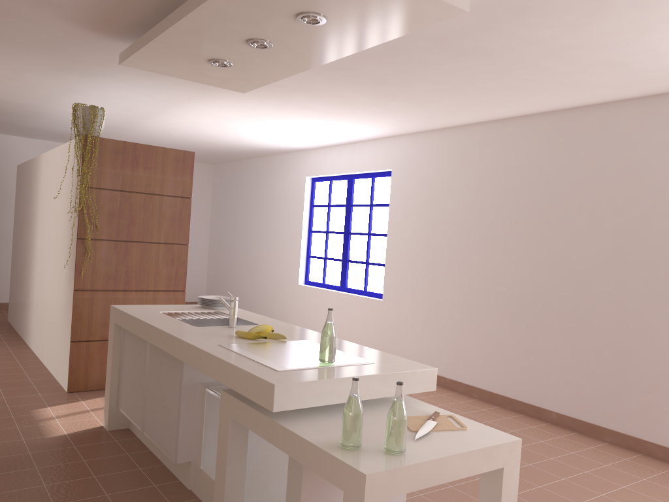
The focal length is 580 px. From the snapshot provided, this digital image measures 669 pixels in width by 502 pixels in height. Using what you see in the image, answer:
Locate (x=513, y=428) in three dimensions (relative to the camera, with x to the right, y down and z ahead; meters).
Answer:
(1.35, 1.34, 4.39)

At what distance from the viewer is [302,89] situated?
4592 millimetres

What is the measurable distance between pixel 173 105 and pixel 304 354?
3.72 metres

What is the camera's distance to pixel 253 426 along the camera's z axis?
2.26 metres

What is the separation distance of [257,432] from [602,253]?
3.18m

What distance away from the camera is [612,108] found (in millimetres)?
4312

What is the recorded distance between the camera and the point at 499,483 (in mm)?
2087

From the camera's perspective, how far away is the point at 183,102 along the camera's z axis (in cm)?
537

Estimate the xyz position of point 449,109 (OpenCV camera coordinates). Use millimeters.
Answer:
(969, -1195, 4897)

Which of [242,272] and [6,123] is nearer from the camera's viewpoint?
[6,123]

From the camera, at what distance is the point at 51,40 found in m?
3.78

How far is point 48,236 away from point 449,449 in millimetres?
4704

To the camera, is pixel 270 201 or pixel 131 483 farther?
pixel 270 201

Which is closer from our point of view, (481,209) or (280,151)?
(481,209)

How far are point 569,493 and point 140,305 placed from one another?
2870 mm

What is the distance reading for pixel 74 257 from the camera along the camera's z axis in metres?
4.51

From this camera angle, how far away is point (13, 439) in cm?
347

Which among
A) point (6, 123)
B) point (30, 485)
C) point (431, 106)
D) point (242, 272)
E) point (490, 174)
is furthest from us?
point (242, 272)

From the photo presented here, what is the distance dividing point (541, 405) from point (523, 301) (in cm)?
85

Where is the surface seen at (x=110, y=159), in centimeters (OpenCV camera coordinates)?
(-177, -73, 458)

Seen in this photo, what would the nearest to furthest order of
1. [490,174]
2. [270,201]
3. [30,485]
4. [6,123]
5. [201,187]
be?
1. [30,485]
2. [490,174]
3. [6,123]
4. [270,201]
5. [201,187]

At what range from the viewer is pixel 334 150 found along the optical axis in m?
7.19

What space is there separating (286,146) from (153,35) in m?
4.31
